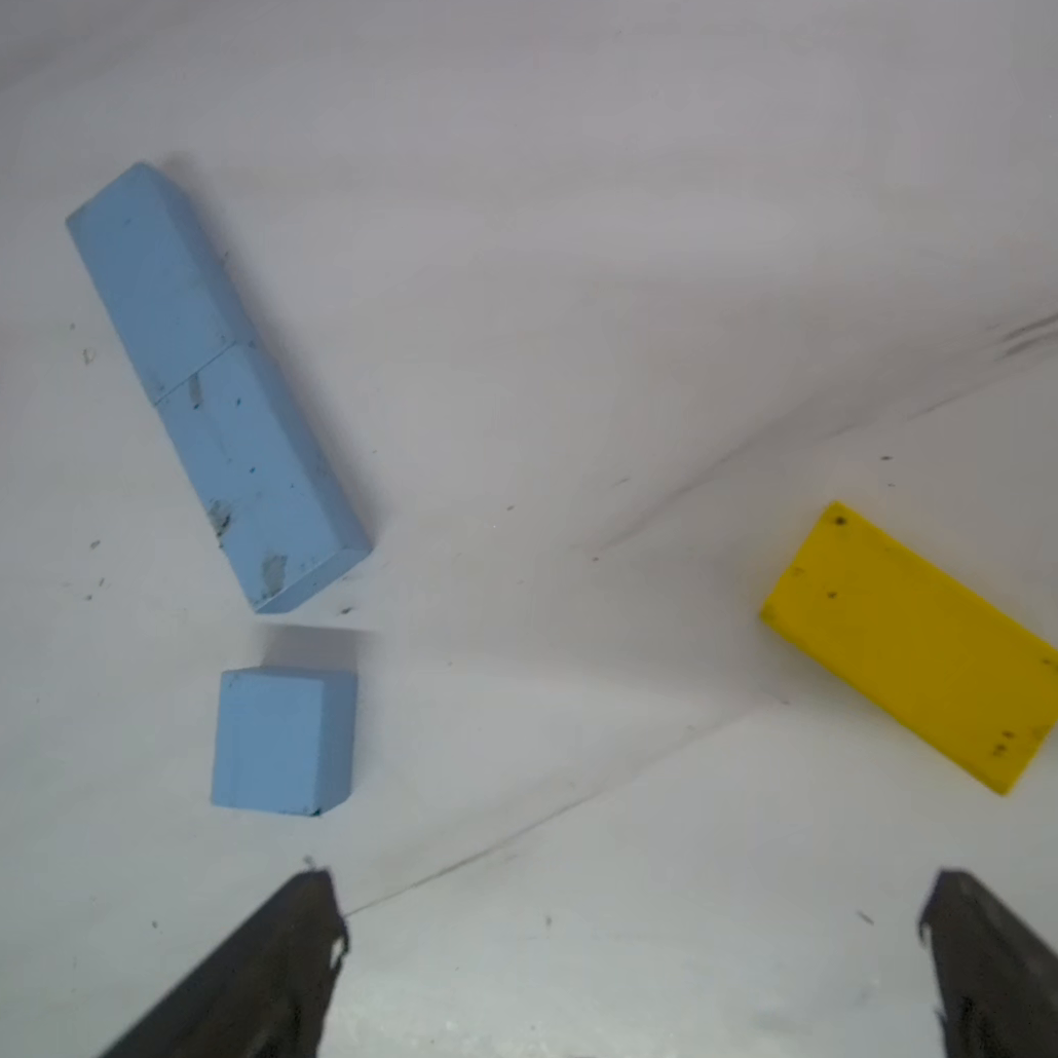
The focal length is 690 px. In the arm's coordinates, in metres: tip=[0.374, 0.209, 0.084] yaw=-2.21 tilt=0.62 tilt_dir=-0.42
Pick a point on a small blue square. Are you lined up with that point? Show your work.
Small blue square: pixel (284, 738)
Where the gripper would land if lowered straight down: (675, 799)
Error right in the picture ≈ -0.092 m
Error up in the picture ≈ 0.014 m
Picture right, in the arm's axes = (cos(yaw), sin(yaw)) = (cos(-2.21), sin(-2.21)) = (-0.597, -0.803)
Picture up, in the arm's axes = (-sin(yaw), cos(yaw)) = (0.803, -0.597)
Move = error right × picture right + error up × picture up = -0.092 × (-0.597, -0.803) + 0.014 × (0.803, -0.597) = (0.066, 0.066) m
Goal = tip + move = (0.374, 0.209) + (0.066, 0.066) = (0.440, 0.275) m
Distance to move = √(0.066² + 0.066²) = 0.093 m
Lined up (within 0.02 m)? 0.093 ≥ 0.02, so no
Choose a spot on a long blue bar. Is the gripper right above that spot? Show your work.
Long blue bar: pixel (219, 384)
Where the gripper would land if lowered straight down: (675, 799)
Error right in the picture ≈ -0.115 m
Error up in the picture ≈ 0.096 m
Picture right, in the arm's axes = (cos(yaw), sin(yaw)) = (cos(-2.21), sin(-2.21)) = (-0.597, -0.803)
Picture up, in the arm's axes = (-sin(yaw), cos(yaw)) = (0.803, -0.597)
Move = error right × picture right + error up × picture up = -0.115 × (-0.597, -0.803) + 0.096 × (0.803, -0.597) = (0.146, 0.035) m
Goal = tip + move = (0.374, 0.209) + (0.146, 0.035) = (0.520, 0.244) m
Distance to move = √(0.146² + 0.035²) = 0.150 m
Lined up (within 0.02 m)? 0.150 ≥ 0.02, so no
